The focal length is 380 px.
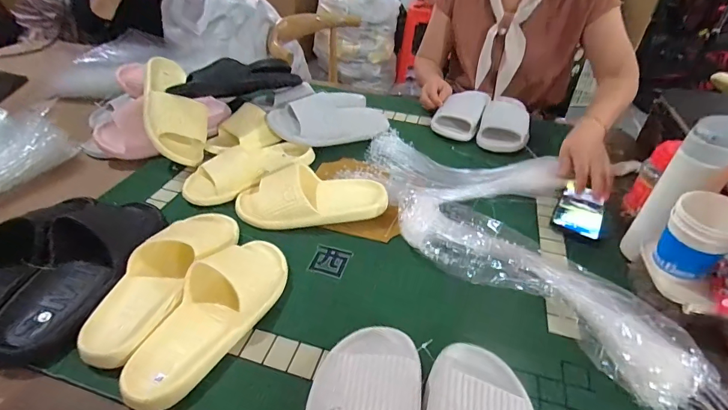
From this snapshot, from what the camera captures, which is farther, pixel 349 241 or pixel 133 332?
pixel 349 241

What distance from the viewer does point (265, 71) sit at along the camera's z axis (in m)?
0.834

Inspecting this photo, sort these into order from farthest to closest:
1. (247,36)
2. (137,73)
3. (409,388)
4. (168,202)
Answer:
(247,36)
(137,73)
(168,202)
(409,388)

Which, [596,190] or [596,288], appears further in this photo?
[596,190]

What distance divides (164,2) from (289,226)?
1155 millimetres

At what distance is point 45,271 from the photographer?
501 millimetres

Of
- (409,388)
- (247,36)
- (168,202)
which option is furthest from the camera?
(247,36)

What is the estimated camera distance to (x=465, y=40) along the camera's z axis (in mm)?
1083

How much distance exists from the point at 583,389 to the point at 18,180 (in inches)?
38.27

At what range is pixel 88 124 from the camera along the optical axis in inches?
33.48

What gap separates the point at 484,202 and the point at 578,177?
0.602ft

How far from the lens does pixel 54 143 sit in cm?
75.4

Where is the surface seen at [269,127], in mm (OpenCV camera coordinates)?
(-198, -163, 803)

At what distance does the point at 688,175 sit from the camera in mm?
506

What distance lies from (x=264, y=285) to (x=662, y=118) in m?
0.937

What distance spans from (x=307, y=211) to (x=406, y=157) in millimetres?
281

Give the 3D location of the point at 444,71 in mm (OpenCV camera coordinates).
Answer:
(259, -430, 1235)

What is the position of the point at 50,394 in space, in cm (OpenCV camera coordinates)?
(-34.6, 20.9, 42.2)

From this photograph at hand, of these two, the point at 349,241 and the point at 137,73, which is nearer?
the point at 349,241

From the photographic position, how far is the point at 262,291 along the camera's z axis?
1.585 ft

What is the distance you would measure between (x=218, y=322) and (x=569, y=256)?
552 millimetres

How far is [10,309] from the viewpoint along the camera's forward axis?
0.462m

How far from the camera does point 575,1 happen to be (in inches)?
36.29
